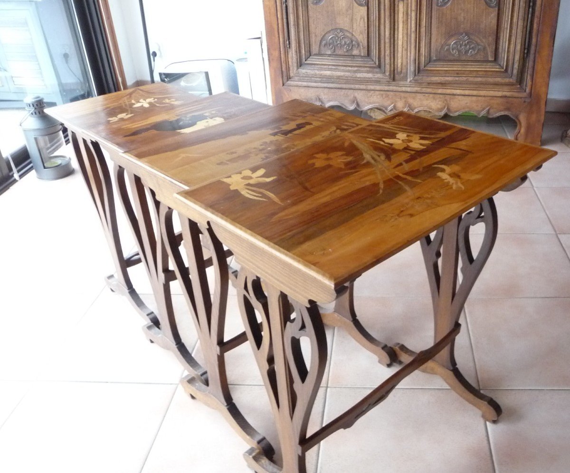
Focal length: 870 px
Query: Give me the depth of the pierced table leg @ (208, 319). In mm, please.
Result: That's 2062 mm.
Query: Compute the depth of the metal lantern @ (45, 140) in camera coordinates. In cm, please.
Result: Roughly 344.3 cm from the viewpoint.
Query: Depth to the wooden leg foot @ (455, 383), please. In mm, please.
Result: It's roughly 2162 mm from the lens.
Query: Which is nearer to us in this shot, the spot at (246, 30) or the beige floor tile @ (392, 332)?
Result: The beige floor tile @ (392, 332) is in front.
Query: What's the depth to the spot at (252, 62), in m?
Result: Somewhere near 3.705 m.
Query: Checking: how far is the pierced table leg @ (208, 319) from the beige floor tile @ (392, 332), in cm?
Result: That's roughly 59.4 cm.
